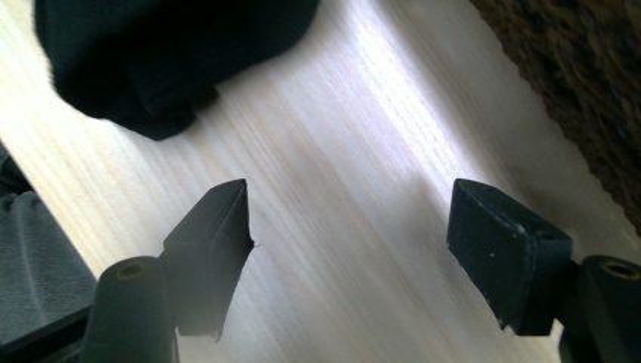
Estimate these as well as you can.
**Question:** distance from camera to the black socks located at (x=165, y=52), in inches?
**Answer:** 4.2 inches

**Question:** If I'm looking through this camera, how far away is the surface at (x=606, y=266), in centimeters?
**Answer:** 6.2 centimeters

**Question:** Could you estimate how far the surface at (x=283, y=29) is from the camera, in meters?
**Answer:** 0.118 meters

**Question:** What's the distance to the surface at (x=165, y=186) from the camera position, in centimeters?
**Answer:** 13.1 centimeters

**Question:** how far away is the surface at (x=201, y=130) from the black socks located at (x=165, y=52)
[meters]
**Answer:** 0.032 meters

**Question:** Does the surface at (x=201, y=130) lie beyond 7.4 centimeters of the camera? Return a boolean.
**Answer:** True

